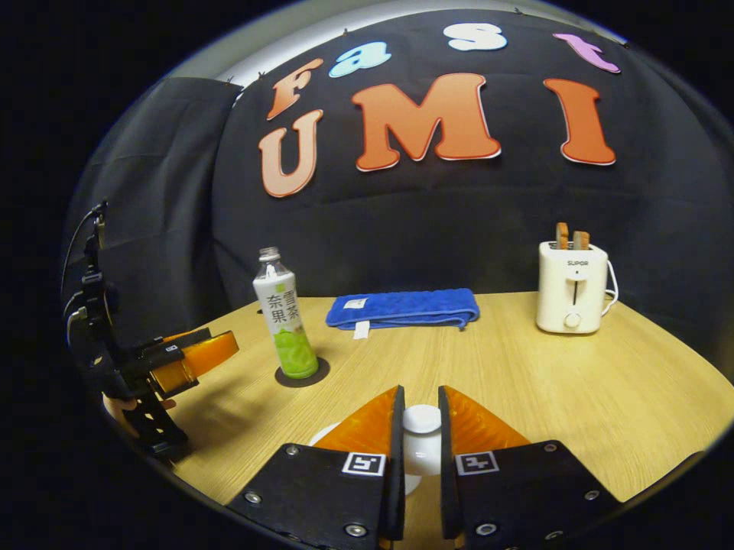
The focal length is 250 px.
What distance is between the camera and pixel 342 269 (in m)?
0.791

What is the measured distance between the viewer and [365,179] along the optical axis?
0.670 meters

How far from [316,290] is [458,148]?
682 millimetres

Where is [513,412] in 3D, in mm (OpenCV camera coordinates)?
(160, 184, 206)

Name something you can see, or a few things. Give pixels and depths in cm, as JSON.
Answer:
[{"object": "white teacup lid", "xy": [422, 439], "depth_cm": 9.4}, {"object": "wooden table", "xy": [537, 382], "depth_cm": 24.2}]

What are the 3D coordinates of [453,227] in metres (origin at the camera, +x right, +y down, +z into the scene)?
(0.225, -0.145, 0.608)

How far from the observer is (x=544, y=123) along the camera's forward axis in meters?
0.389

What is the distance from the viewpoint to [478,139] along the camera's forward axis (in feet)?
1.636

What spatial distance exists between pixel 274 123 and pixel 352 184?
51.2 centimetres

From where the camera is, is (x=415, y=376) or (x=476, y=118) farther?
(x=476, y=118)

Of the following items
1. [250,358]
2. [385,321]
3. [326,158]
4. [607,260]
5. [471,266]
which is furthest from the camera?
[326,158]

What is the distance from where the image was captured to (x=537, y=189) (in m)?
0.471

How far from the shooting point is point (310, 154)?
2.378 ft

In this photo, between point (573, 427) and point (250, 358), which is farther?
point (250, 358)

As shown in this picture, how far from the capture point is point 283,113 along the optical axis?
72.5cm

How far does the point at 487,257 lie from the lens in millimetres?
592

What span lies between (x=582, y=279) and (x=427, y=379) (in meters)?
0.317

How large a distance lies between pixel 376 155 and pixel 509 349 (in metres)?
0.647
